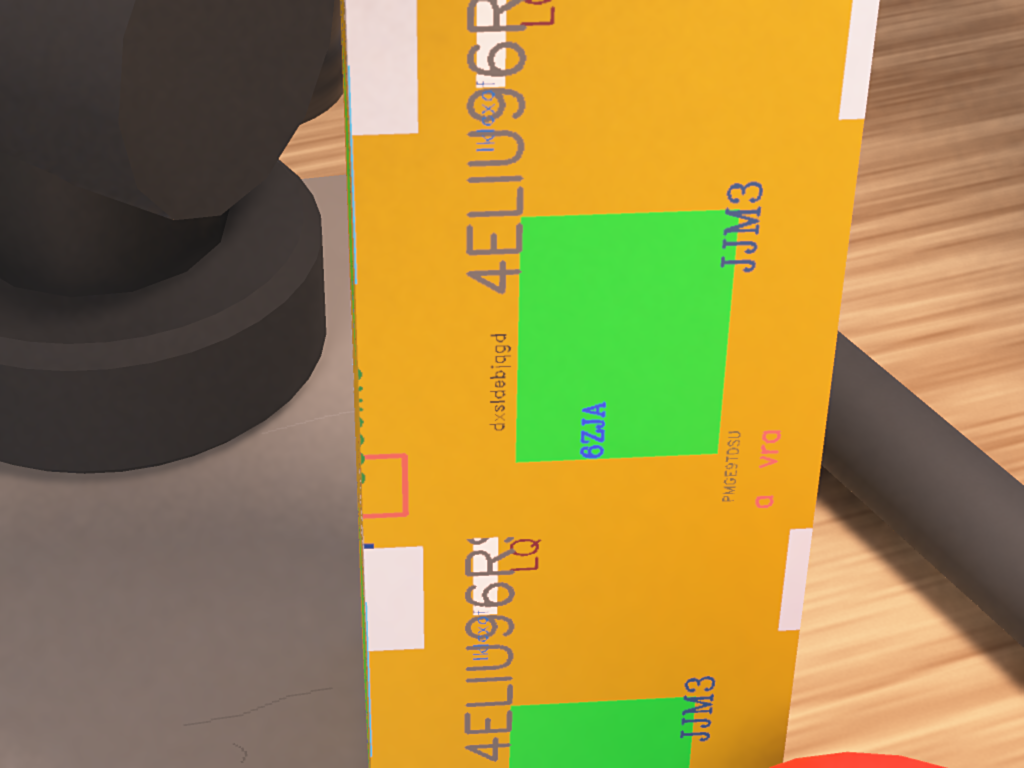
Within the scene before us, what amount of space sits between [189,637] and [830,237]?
0.614 ft

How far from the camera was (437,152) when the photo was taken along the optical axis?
0.309 metres

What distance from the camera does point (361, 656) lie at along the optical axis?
454 mm

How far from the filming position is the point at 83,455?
48.9 cm

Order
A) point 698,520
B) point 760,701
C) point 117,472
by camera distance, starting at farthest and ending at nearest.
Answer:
point 117,472 → point 760,701 → point 698,520

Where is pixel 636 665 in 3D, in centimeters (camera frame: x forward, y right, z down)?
(37.1, 2.0, 4.5)

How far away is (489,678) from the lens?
370 mm

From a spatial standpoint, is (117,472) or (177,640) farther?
(117,472)

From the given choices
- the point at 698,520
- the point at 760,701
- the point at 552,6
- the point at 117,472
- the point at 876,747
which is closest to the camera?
the point at 552,6

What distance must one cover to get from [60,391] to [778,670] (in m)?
0.178

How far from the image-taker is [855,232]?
57.9cm

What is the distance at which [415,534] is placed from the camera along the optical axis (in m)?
0.350

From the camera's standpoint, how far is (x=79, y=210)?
0.476 metres

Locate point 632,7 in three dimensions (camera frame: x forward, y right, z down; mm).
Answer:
(298, 16, -49)

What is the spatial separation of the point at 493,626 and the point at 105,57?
14.1cm

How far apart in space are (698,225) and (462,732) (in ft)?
0.341

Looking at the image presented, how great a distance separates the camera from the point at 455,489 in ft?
1.133

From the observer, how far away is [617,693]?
37.5 cm

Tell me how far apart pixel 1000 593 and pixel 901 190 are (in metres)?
0.171

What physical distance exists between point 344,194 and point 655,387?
26.2cm

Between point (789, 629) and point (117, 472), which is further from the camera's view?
point (117, 472)

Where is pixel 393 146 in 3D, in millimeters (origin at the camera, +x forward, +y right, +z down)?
(308, -16, -32)

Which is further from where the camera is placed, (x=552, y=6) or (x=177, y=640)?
(x=177, y=640)
